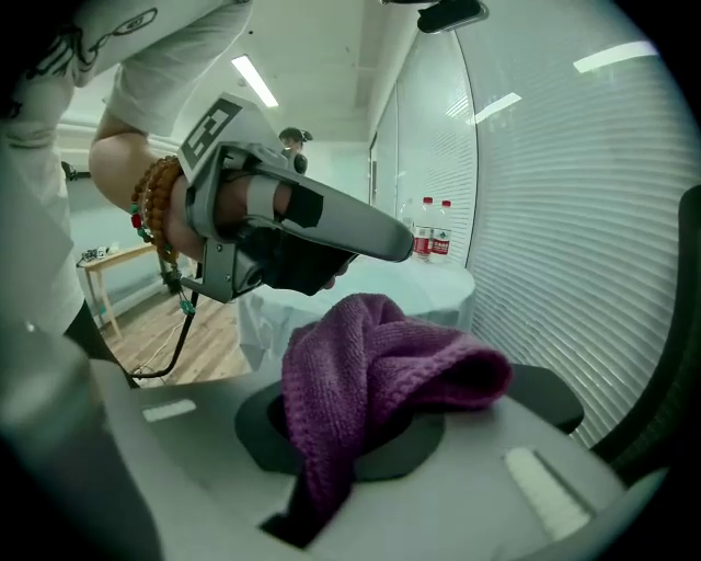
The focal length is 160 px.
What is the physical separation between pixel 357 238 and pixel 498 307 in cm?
64.2

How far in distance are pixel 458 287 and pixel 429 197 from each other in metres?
0.339

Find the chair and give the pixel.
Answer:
(548, 397)

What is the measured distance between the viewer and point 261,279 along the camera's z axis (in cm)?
13.3

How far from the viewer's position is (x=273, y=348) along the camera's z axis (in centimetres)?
27.0

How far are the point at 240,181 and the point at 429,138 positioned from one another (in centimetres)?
126.2

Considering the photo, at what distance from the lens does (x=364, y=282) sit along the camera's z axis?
0.371 meters

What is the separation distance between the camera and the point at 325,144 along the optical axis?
337.8 centimetres

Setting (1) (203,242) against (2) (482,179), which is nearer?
(1) (203,242)

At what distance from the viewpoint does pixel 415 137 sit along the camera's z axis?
1.018 metres

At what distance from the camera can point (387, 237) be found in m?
0.089

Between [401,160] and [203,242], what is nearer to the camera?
[203,242]

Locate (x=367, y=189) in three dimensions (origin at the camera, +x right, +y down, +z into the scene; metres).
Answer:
(0.464, -2.078, 3.666)

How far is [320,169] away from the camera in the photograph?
3.600m

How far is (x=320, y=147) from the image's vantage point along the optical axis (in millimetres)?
3414

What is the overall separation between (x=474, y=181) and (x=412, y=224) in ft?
1.110

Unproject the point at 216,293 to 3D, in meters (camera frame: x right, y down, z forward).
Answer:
(-0.100, 0.013, 0.106)

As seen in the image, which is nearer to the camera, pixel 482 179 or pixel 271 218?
pixel 271 218
